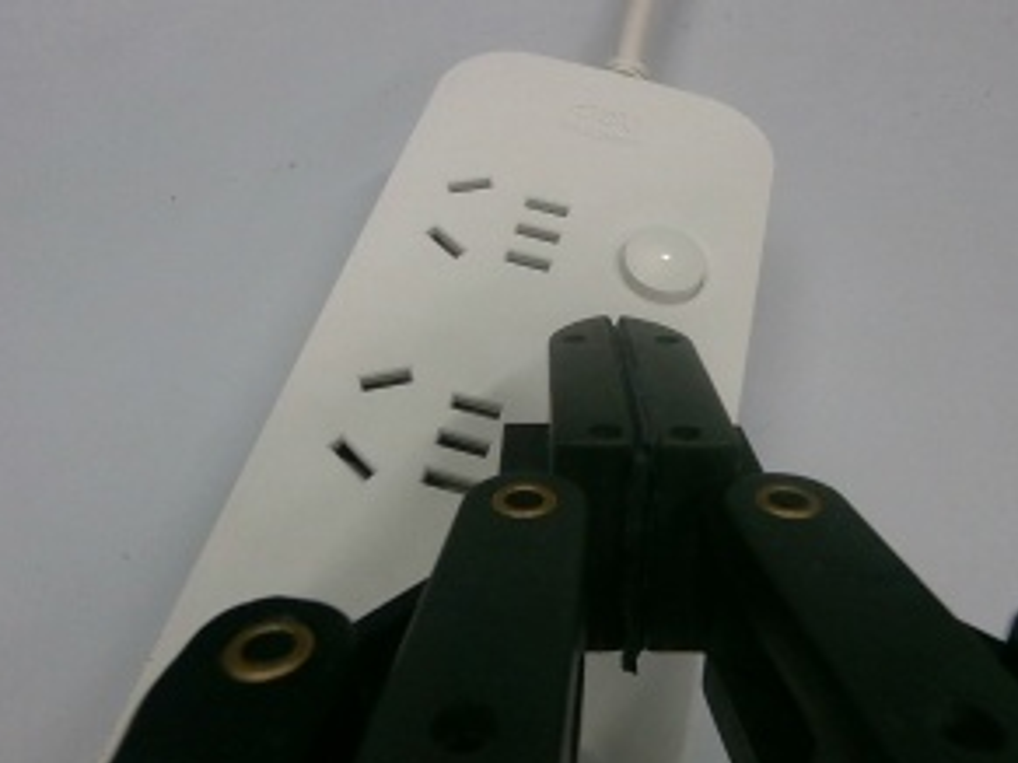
[INFO] the round white button_width (centimetres): 1.5
[INFO] the round white button distance to camera (centimetres): 13.3
[INFO] the white power strip camera distance (centimetres): 14.1
